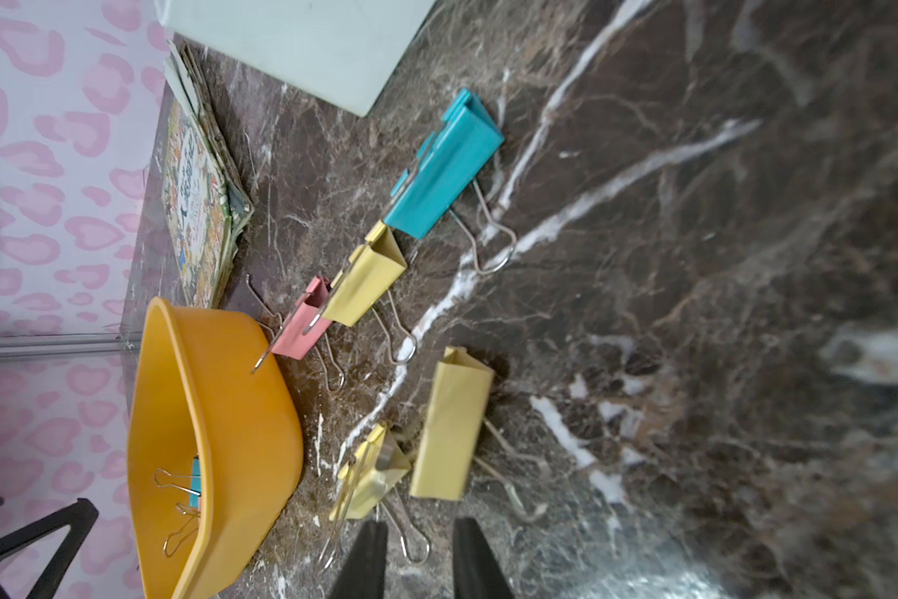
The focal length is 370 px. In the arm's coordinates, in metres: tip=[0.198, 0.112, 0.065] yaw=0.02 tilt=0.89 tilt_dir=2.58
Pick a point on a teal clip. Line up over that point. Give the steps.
Teal clip: pixel (456, 152)
Going straight down, the gripper lands at: (528, 478)
Gap right in the picture ≈ -0.020 m
Gap up in the picture ≈ 0.110 m
Picture right, in the arm's axes = (cos(yaw), sin(yaw)) = (cos(0.02), sin(0.02)) = (1.000, 0.020)
Picture up, in the arm's axes = (-sin(yaw), cos(yaw)) = (-0.020, 1.000)
Move = gap right × picture right + gap up × picture up = -0.020 × (1.000, 0.020) + 0.110 × (-0.020, 1.000) = (-0.022, 0.110) m
Target = tip + move = (0.198, 0.112) + (-0.022, 0.110) = (0.176, 0.222) m
Distance to move = √((-0.022)² + 0.110²) = 0.112 m
Lined up before moving (within 0.02 m)? 0.112 ≥ 0.02, so no
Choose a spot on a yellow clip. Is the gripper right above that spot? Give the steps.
Yellow clip: pixel (463, 381)
Going straight down, the gripper lands at: (528, 478)
Gap right in the picture ≈ -0.018 m
Gap up in the picture ≈ 0.032 m
Picture right, in the arm's axes = (cos(yaw), sin(yaw)) = (cos(0.02), sin(0.02)) = (1.000, 0.020)
Picture up, in the arm's axes = (-sin(yaw), cos(yaw)) = (-0.020, 1.000)
Move = gap right × picture right + gap up × picture up = -0.018 × (1.000, 0.020) + 0.032 × (-0.020, 1.000) = (-0.019, 0.032) m
Target = tip + move = (0.198, 0.112) + (-0.019, 0.032) = (0.179, 0.144) m
Distance to move = √((-0.019)² + 0.032²) = 0.037 m
Lined up (within 0.02 m)? 0.037 ≥ 0.02, so no
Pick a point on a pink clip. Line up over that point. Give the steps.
Pink clip: pixel (294, 342)
Going straight down, the gripper lands at: (528, 478)
Gap right in the picture ≈ -0.145 m
Gap up in the picture ≈ 0.041 m
Picture right, in the arm's axes = (cos(yaw), sin(yaw)) = (cos(0.02), sin(0.02)) = (1.000, 0.020)
Picture up, in the arm's axes = (-sin(yaw), cos(yaw)) = (-0.020, 1.000)
Move = gap right × picture right + gap up × picture up = -0.145 × (1.000, 0.020) + 0.041 × (-0.020, 1.000) = (-0.146, 0.038) m
Target = tip + move = (0.198, 0.112) + (-0.146, 0.038) = (0.052, 0.150) m
Distance to move = √((-0.146)² + 0.038²) = 0.151 m
Lined up before moving (within 0.02 m)? 0.151 ≥ 0.02, so no
